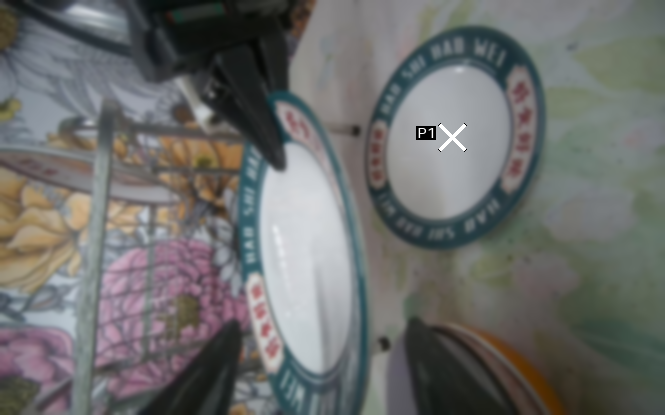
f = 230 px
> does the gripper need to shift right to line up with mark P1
yes
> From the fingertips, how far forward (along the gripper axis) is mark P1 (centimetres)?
17.7
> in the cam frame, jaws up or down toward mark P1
up
